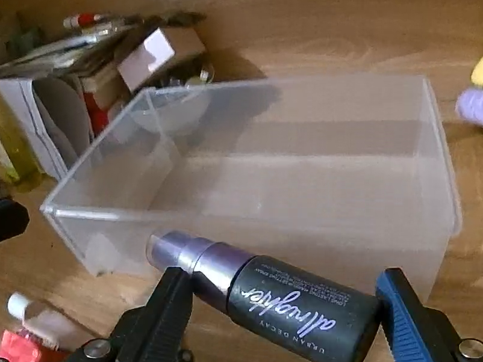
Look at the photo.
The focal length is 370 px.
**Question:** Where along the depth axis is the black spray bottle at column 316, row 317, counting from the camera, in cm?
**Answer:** 9.7 centimetres

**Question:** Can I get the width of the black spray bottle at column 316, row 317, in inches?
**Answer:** 0.9 inches

